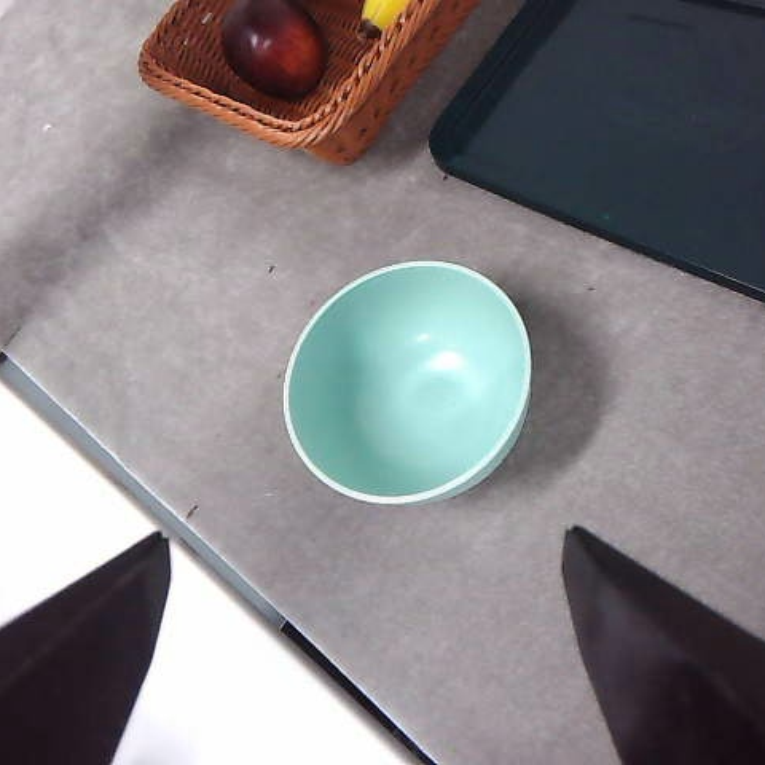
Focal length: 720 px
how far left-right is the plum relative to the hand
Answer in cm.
6.0 cm left
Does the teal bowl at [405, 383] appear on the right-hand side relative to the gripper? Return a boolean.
true
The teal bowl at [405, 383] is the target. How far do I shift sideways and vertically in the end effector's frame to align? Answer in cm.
2.0 cm right and 6.5 cm down
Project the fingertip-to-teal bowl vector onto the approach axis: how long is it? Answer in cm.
approx. 24.5 cm
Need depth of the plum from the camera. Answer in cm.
approx. 45.8 cm
